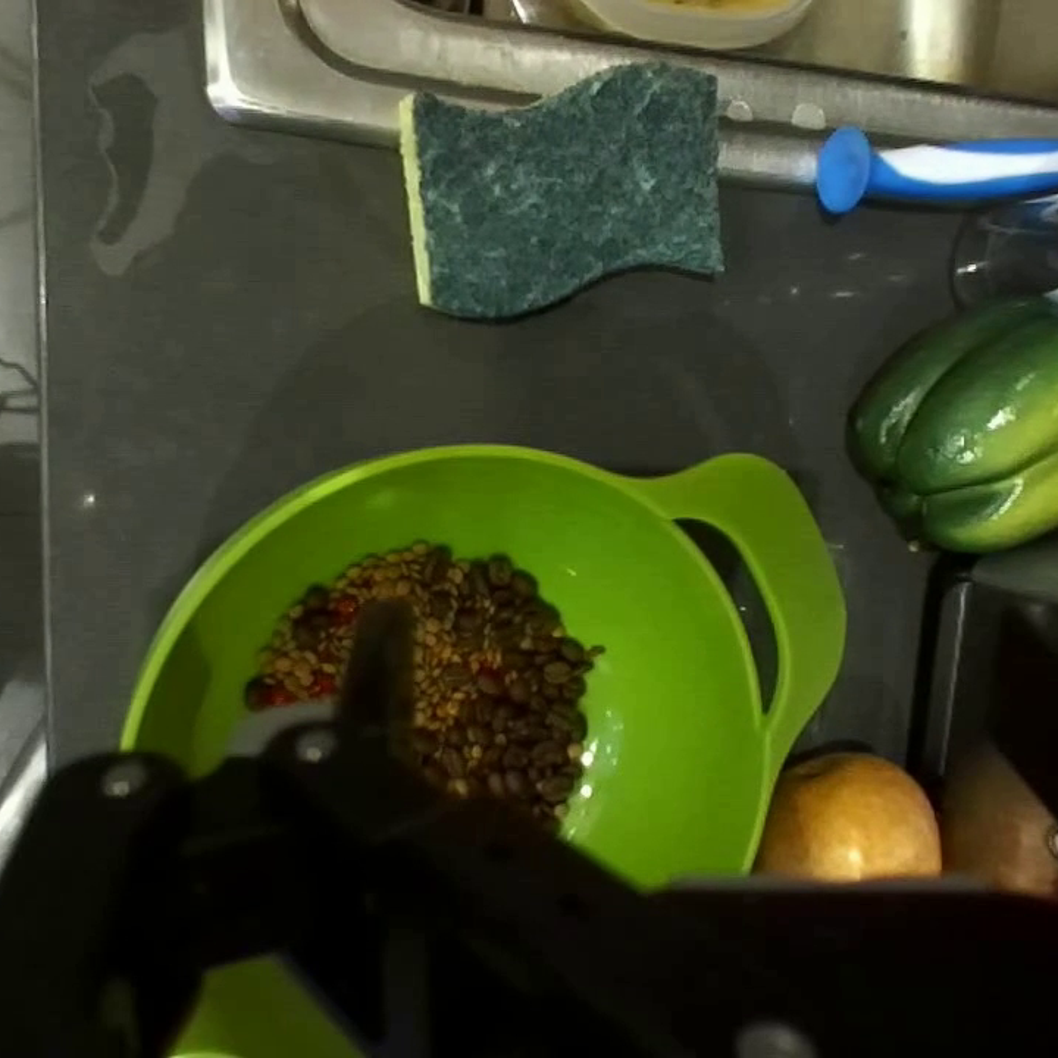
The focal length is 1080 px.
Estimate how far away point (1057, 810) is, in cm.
14.3
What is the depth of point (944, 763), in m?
0.425
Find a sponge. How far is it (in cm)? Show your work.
Pixel: (562, 188)
Endpoints: (554, 96), (580, 288)
Apparent span = sqrt((580 - 554)^2 + (288 - 96)^2) = 194 px
Real span: about 6.1 cm
Distance = focal length * real span / apparent span = 1080 * 6.1 / 194 = 34.0 cm
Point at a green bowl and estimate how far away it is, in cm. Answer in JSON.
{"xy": [686, 739], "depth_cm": 35.0}
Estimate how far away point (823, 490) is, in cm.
41.9
